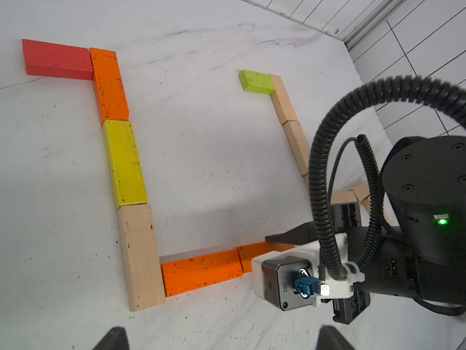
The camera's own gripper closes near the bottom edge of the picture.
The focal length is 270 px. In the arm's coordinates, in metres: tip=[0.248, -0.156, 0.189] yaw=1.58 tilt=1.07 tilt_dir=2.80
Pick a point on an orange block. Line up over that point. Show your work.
Orange block: pixel (107, 79)
Where the gripper would land: (106, 341)
Gap right in the picture ≈ -0.048 m
Gap up in the picture ≈ 0.235 m
Picture right, in the arm's axes = (cos(yaw), sin(yaw)) = (cos(1.58), sin(1.58)) = (-0.009, 1.000)
Picture up, in the arm's axes = (-sin(yaw), cos(yaw)) = (-1.000, -0.009)
Move = gap right × picture right + gap up × picture up = -0.048 × (-0.009, 1.000) + 0.235 × (-1.000, -0.009) = (-0.235, -0.050) m
Goal = tip + move = (0.248, -0.156) + (-0.235, -0.050) = (0.013, -0.206) m
Length of the move = √((-0.235)² + (-0.050)²) = 0.240 m
Lined up before moving (within 0.02 m)? 0.240 ≥ 0.02, so no
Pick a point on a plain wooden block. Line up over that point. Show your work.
Plain wooden block: pixel (134, 215)
Where the gripper would land: (106, 341)
Gap right in the picture ≈ 0.004 m
Gap up in the picture ≈ 0.099 m
Picture right, in the arm's axes = (cos(yaw), sin(yaw)) = (cos(1.58), sin(1.58)) = (-0.009, 1.000)
Picture up, in the arm's axes = (-sin(yaw), cos(yaw)) = (-1.000, -0.009)
Move = gap right × picture right + gap up × picture up = 0.004 × (-0.009, 1.000) + 0.099 × (-1.000, -0.009) = (-0.099, 0.003) m
Goal = tip + move = (0.248, -0.156) + (-0.099, 0.003) = (0.149, -0.153) m
Length of the move = √((-0.099)² + 0.003²) = 0.099 m
Lined up before moving (within 0.02 m)? 0.099 ≥ 0.02, so no
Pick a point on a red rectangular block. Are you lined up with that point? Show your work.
Red rectangular block: pixel (51, 60)
Where the gripper would land: (106, 341)
Gap right in the picture ≈ -0.101 m
Gap up in the picture ≈ 0.229 m
Picture right, in the arm's axes = (cos(yaw), sin(yaw)) = (cos(1.58), sin(1.58)) = (-0.009, 1.000)
Picture up, in the arm's axes = (-sin(yaw), cos(yaw)) = (-1.000, -0.009)
Move = gap right × picture right + gap up × picture up = -0.101 × (-0.009, 1.000) + 0.229 × (-1.000, -0.009) = (-0.228, -0.103) m
Goal = tip + move = (0.248, -0.156) + (-0.228, -0.103) = (0.020, -0.259) m
Length of the move = √((-0.228)² + (-0.103)²) = 0.250 m
Lined up (within 0.02 m)? 0.250 ≥ 0.02, so no
